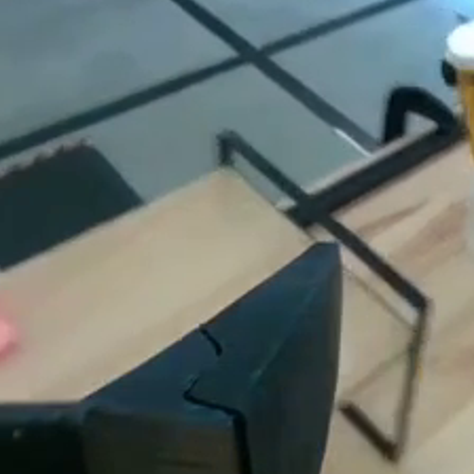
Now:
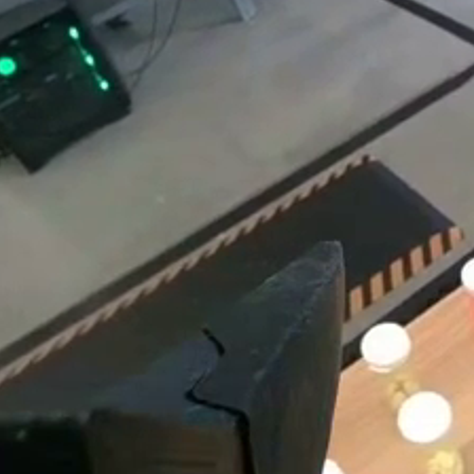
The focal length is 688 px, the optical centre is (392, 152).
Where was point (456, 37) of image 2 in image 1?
[209, 30]
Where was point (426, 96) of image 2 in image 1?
[164, 86]
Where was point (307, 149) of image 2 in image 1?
[16, 123]
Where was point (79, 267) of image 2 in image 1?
out of view
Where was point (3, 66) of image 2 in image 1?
out of view
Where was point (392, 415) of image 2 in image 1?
out of view
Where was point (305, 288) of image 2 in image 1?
on the gripper
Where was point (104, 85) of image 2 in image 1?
out of view
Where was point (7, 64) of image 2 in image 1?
out of view
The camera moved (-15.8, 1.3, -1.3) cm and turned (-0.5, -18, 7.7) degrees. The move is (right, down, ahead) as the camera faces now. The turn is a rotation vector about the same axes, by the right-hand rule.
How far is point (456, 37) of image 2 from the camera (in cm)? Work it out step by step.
In image 1: (209, 30)
Lens distortion: small
With the camera's turn undone = (209, 30) rotated by (0.5, 18, -7.7) degrees = (414, 39)
Parallax in x = 414 - 456 = -42 px
Pixels from centre = 414 - 392 = 22 px
Depth = (focal length * move right - pixels from centre * move ahead) / parallax = (688 * (-15.8) - 22 * (-1.3)) / (-42) = (-10870.4 - (-28.6)) / (-42) = -10841.8 / (-42) = 258.1 cm
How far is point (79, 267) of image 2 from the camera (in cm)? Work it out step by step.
In image 1: out of view, so can't triangulate
Depth ~ 203.3 cm
